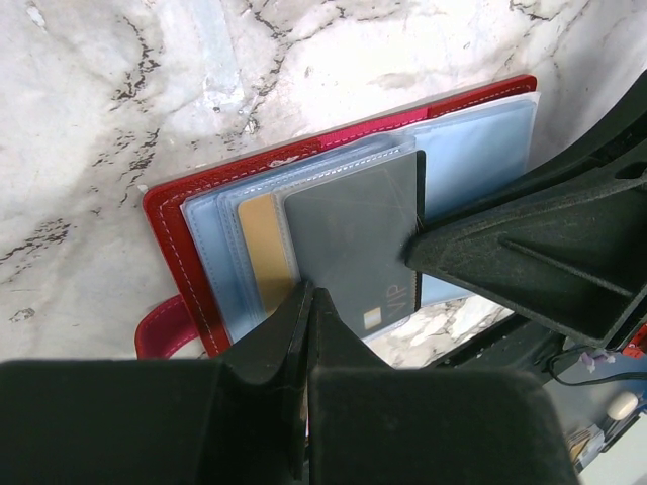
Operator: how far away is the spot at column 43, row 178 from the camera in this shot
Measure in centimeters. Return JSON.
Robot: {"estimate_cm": 10.0}
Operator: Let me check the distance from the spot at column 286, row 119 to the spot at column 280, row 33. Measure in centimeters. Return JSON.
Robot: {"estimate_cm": 2.4}
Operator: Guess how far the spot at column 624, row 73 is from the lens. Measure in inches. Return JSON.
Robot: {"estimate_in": 7.7}
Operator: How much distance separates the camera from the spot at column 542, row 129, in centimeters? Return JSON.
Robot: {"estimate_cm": 18.8}
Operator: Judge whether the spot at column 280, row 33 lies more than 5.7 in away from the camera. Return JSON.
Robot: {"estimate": false}
